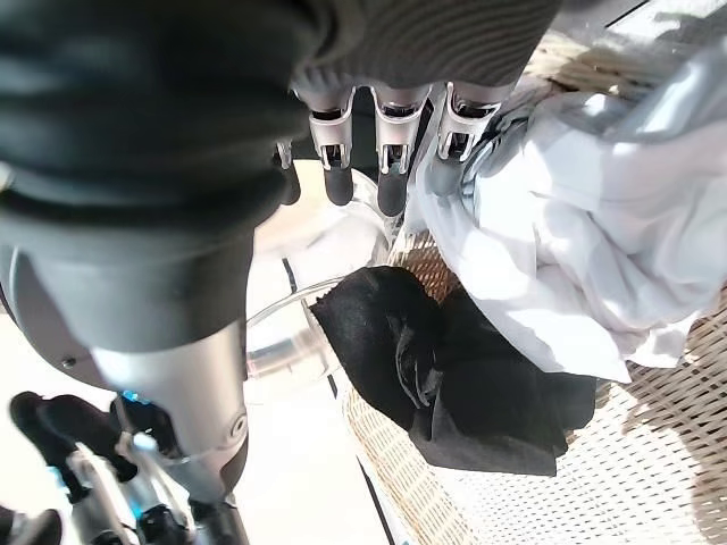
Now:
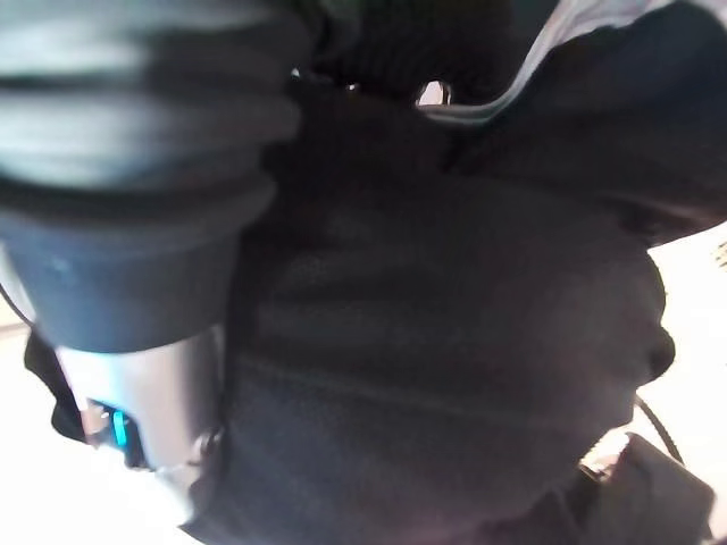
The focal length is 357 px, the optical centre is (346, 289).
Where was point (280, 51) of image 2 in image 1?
on the gripper
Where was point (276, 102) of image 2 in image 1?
on the gripper
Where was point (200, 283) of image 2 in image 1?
on the gripper
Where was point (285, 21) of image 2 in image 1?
on the gripper
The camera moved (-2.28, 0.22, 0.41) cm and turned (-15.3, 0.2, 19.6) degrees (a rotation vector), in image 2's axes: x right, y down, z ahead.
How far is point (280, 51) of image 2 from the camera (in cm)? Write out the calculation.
Same point in image 1: it moves with the camera, so can't triangulate
Estimated depth ≈ 6.4 cm
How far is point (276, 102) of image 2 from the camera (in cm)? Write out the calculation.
Same point in image 1: it moves with the camera, so can't triangulate
Estimated depth ≈ 6.8 cm
